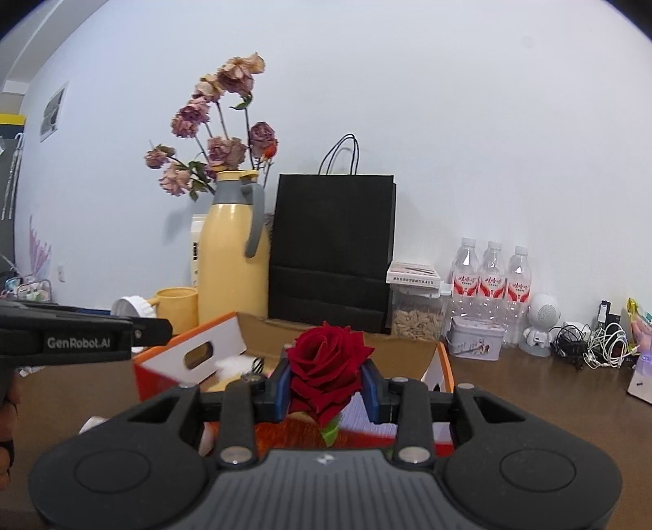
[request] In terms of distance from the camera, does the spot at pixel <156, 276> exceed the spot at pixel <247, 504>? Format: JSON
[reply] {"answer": true}
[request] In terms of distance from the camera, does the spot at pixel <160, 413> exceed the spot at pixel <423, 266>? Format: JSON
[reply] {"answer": false}
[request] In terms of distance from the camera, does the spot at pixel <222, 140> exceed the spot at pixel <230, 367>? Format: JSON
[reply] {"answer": true}
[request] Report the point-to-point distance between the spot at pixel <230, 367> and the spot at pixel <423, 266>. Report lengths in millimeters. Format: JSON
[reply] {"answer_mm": 445}
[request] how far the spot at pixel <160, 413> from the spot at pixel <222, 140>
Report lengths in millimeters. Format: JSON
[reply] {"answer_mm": 573}
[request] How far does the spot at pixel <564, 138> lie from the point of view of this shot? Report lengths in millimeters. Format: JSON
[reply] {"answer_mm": 485}
